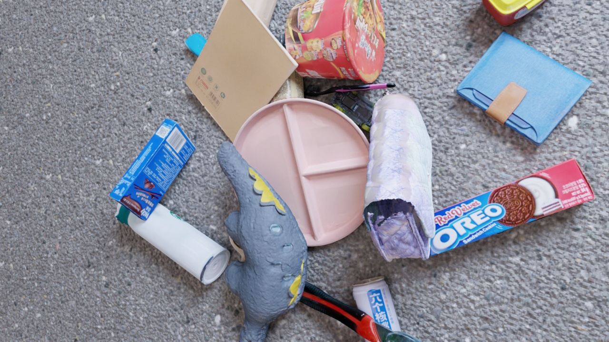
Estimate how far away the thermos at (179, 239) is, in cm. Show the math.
Opposite edges: (118, 203), (218, 278)
Physical span across the line of sight ≈ 21.7 cm
Span in the image = √((218 − 118)² + (278 − 203)²) = 125 px
Focal length ≈ 440 px
Depth = focal length × physical span / span in the image = 440 × 21.7 / 125 = 76.4 cm
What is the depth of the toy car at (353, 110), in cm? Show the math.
Opposite edges: (334, 95), (371, 125)
Physical span across the line of sight ≈ 7.1 cm
Span in the image = √((371 − 334)² + (125 − 95)²) = 48 px
Depth = focal length × physical span / span in the image = 440 × 7.1 / 48 = 65.1 cm
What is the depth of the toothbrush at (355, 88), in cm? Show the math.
Opposite edges: (304, 90), (395, 86)
Physical span across the line of sight ≈ 13.2 cm
Span in the image = √((395 − 304)² + (90 − 86)²) = 91 px
Depth = focal length × physical span / span in the image = 440 × 13.2 / 91 = 63.8 cm
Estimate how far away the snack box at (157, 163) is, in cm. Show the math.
Opposite edges: (182, 130), (125, 208)
Physical span across the line of sight ≈ 16.2 cm
Span in the image = √((182 − 125)² + (208 − 130)²) = 97 px
Depth = focal length × physical span / span in the image = 440 × 16.2 / 97 = 73.5 cm
